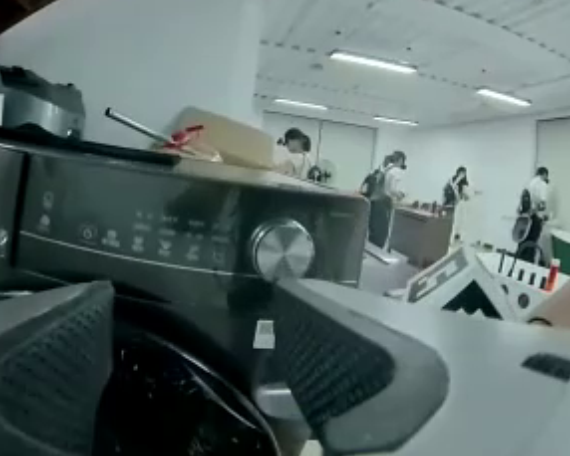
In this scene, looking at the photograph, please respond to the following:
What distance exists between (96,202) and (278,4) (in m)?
3.35

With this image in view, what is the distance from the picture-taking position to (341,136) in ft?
20.38

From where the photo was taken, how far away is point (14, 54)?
1.08 metres

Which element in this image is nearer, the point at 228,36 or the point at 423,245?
the point at 228,36

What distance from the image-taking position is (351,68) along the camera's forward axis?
449.7cm

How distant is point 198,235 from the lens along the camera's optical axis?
297 mm

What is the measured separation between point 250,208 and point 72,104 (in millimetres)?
1295

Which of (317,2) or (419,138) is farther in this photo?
(419,138)

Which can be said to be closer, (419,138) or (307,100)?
(307,100)

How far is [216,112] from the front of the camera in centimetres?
163.4

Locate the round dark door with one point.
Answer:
(176, 437)

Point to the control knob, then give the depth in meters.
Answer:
(282, 249), 0.314 meters

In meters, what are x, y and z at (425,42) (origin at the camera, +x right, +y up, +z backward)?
(1.961, 2.207, -3.424)

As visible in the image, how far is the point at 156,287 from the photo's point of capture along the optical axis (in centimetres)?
29.9

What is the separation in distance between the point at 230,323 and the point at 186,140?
916 mm

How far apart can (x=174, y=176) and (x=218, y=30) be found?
1.68 metres

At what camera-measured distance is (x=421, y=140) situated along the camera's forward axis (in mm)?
6801

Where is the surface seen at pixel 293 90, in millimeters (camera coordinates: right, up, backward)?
(259, 2489, -5256)

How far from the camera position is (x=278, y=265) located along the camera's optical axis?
316 millimetres
